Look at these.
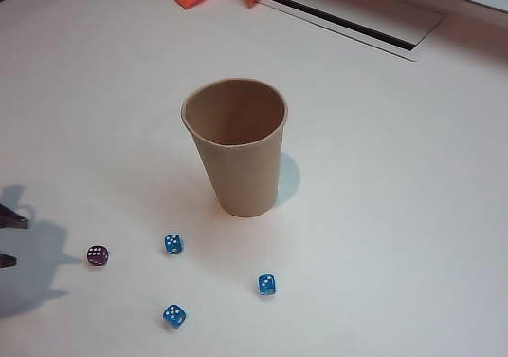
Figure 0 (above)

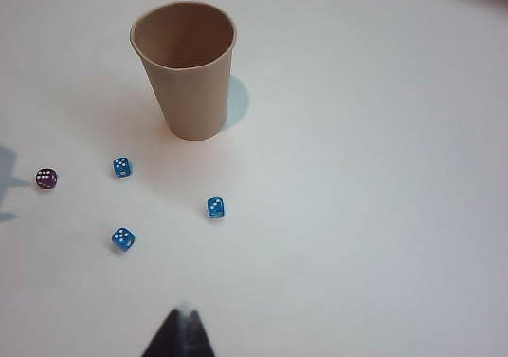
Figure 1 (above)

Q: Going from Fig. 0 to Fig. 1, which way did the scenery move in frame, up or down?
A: Up
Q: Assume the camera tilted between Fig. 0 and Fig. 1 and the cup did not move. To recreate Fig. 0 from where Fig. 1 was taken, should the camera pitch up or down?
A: Up
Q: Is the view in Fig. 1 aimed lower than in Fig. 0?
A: Yes
